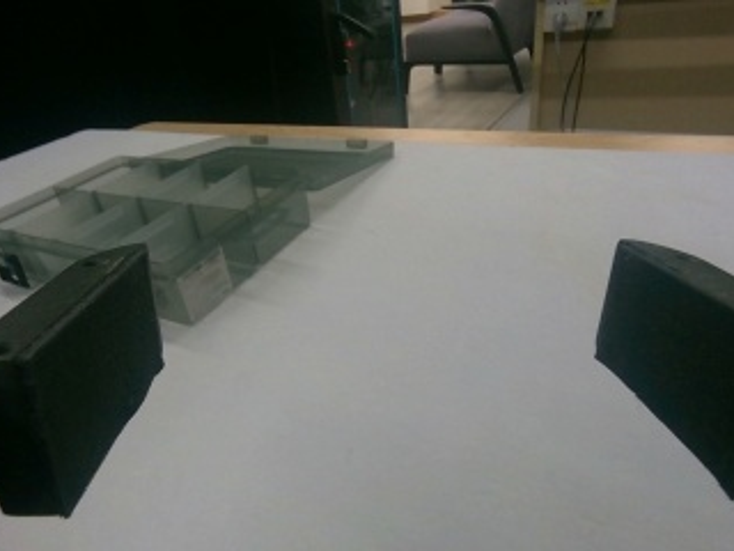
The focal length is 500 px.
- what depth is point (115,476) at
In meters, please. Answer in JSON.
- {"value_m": 0.189}
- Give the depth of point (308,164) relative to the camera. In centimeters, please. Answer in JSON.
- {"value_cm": 45.3}
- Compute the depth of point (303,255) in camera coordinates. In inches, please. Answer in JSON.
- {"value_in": 12.6}
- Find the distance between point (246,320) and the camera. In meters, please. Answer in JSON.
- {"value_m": 0.269}
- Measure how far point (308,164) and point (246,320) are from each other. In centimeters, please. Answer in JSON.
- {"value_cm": 22.4}
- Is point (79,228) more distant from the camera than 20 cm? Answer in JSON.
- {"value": true}
